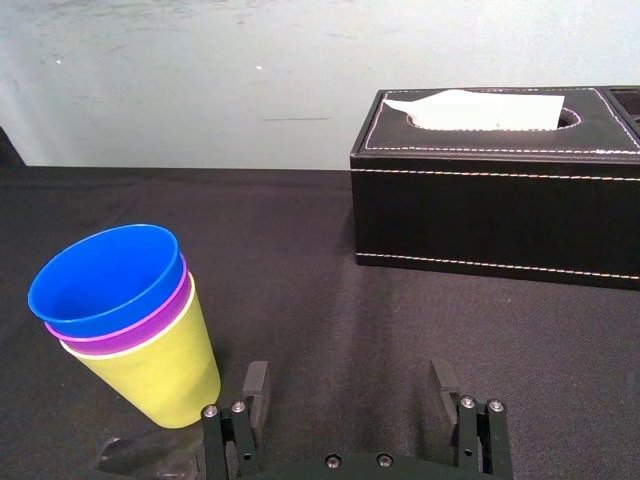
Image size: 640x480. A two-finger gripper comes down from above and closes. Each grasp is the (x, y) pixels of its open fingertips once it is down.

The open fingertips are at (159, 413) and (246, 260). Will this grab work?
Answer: No

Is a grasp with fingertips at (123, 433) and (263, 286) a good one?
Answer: No

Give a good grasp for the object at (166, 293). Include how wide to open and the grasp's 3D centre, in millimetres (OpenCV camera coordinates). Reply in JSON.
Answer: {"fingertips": [[40, 364], [210, 267]], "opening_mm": 85, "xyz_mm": [-93, 32, 191]}

